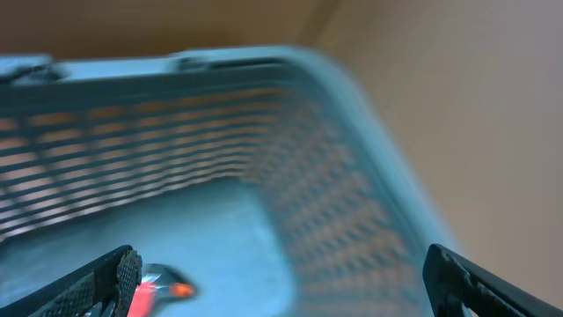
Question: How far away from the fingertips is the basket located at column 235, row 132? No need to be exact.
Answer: about 11 inches

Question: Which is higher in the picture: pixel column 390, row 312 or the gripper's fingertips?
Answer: the gripper's fingertips

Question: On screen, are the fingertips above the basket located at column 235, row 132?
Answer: no

